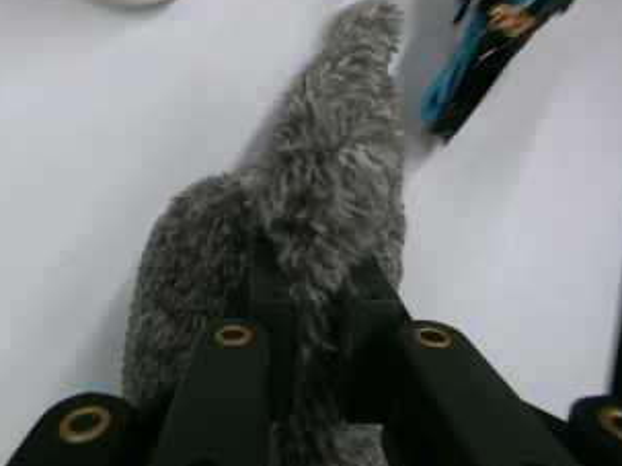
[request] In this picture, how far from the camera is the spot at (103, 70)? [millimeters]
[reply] 241
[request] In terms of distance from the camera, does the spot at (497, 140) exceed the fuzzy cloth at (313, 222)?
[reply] Yes
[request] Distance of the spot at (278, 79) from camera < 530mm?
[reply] Yes
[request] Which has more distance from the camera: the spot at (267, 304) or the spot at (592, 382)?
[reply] spot at (592, 382)
